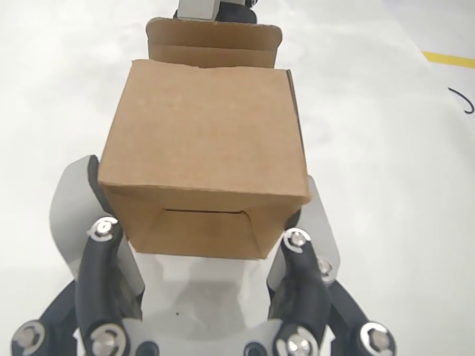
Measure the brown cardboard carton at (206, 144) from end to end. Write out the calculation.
Physical size: about 12.3 cm
Endpoints: (199, 255), (214, 22)
Size in the image = sqrt((214 - 199)^2 + (255 - 22)^2) = 233 px
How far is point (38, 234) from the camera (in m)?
0.16
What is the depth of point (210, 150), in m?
0.10
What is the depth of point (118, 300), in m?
0.07
